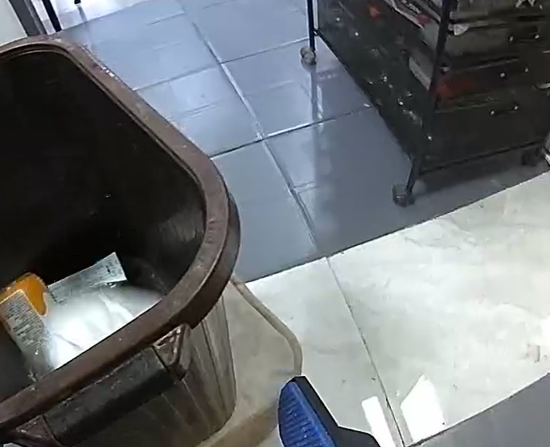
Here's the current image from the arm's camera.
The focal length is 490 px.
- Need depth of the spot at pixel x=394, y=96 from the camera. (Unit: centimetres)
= 88.1
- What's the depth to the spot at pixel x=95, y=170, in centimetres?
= 44.7
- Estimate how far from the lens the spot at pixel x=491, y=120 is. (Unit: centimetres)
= 79.0
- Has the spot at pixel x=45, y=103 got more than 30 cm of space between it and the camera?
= Yep
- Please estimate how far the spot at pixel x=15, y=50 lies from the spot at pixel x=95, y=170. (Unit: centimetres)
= 14.4
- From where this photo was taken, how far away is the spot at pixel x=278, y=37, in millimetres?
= 1218
